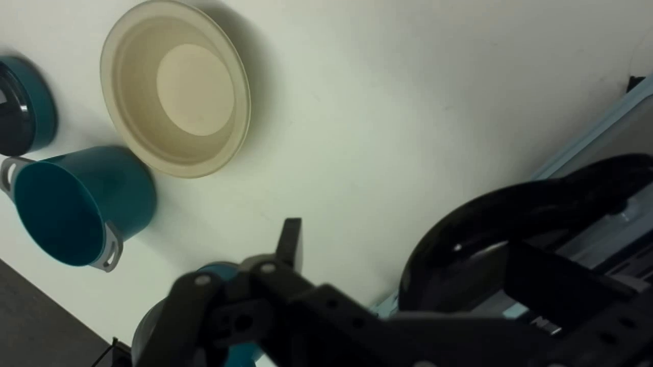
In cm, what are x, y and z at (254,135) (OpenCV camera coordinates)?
(-7.3, -4.9, 37.1)

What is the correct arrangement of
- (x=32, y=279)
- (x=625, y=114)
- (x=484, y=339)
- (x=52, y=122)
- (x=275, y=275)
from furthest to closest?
1. (x=32, y=279)
2. (x=52, y=122)
3. (x=625, y=114)
4. (x=275, y=275)
5. (x=484, y=339)

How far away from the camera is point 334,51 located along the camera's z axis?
321 millimetres

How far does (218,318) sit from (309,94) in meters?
0.27

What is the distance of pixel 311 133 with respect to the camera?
1.156 feet

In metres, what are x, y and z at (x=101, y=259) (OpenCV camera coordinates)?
(-0.229, 0.076, 0.378)

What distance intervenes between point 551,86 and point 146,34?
0.34 meters

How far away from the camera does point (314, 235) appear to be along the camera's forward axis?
1.279ft

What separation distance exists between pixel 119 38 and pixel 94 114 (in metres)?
0.12

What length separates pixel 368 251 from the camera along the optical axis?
37.8 centimetres

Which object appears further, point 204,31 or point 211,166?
point 211,166

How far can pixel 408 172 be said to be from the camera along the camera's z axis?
13.30 inches

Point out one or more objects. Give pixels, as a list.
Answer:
- handle (454, 229)

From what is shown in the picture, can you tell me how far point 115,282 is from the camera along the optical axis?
0.51m

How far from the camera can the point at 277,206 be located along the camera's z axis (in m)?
0.39

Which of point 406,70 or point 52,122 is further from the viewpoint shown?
point 52,122

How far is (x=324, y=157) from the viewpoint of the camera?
0.36m

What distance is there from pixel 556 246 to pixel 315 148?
24.0 centimetres
